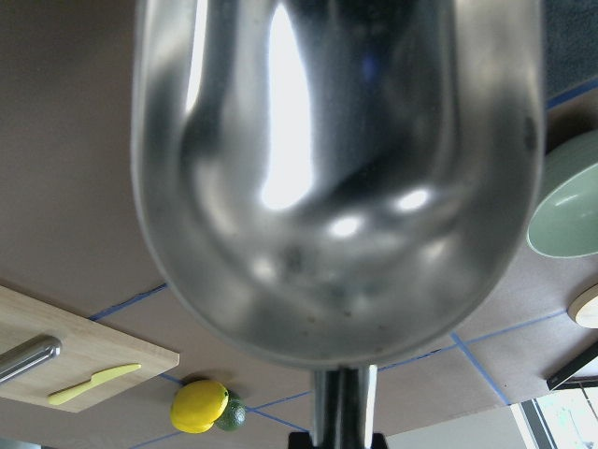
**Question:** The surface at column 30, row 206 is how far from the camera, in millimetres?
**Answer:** 365 mm.

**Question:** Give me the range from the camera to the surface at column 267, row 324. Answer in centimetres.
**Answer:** 15.1 cm from the camera.

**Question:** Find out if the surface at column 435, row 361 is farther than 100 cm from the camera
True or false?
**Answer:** False.

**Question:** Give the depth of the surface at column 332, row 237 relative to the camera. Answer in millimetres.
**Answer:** 172 mm or so.

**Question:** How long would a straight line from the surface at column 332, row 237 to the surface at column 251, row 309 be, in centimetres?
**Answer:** Somewhere around 4.2 cm.

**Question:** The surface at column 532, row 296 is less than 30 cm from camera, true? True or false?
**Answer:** False.

